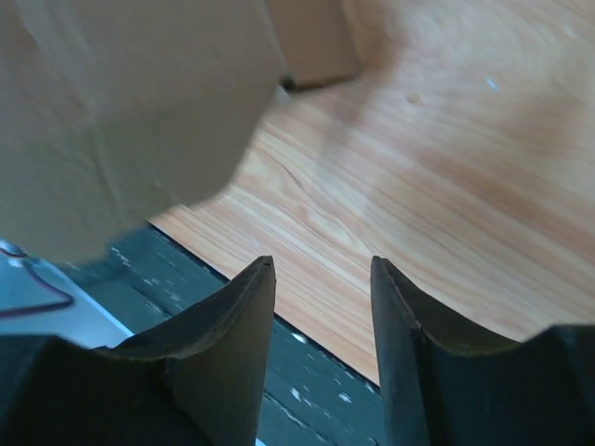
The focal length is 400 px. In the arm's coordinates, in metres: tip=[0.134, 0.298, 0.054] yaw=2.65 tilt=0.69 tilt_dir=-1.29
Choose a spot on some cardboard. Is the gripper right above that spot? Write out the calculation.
Cardboard: pixel (103, 97)
Spot straight below the gripper: (359, 225)
Error right in the image ≈ -0.022 m
Error up in the image ≈ 0.065 m
Image right, in the arm's axes = (cos(yaw), sin(yaw)) = (cos(2.65), sin(2.65)) = (-0.882, 0.472)
Image up, in the arm's axes = (-sin(yaw), cos(yaw)) = (-0.472, -0.882)
Move = error right × image right + error up × image up = -0.022 × (-0.882, 0.472) + 0.065 × (-0.472, -0.882) = (-0.011, -0.068) m
New position = tip + move = (0.134, 0.298) + (-0.011, -0.068) = (0.123, 0.230) m
Length of the move = √((-0.011)² + (-0.068)²) = 0.069 m
Lined up (within 0.02 m)? 0.069 ≥ 0.02, so no
